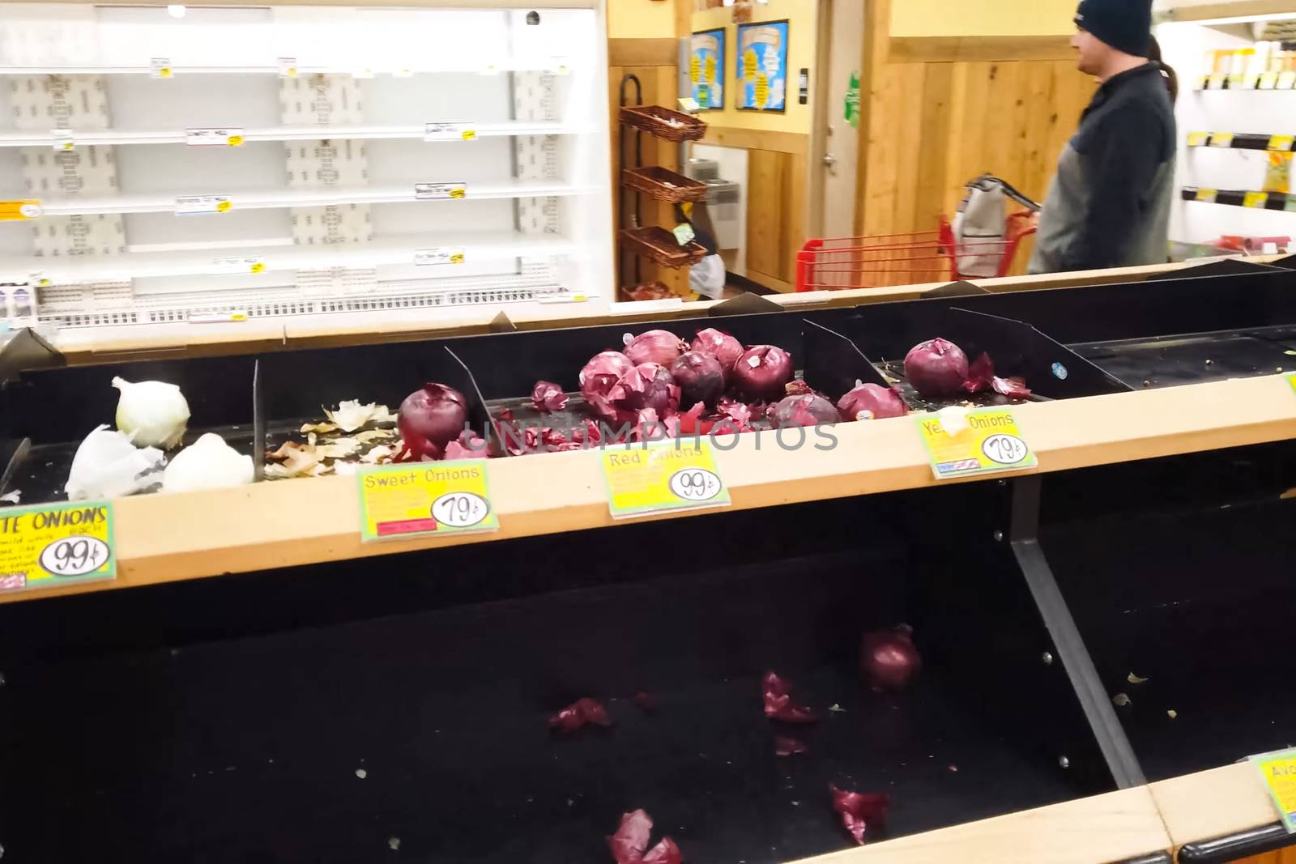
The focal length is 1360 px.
| viewer distance to the wicker basket @ 664,123 | 454 cm |
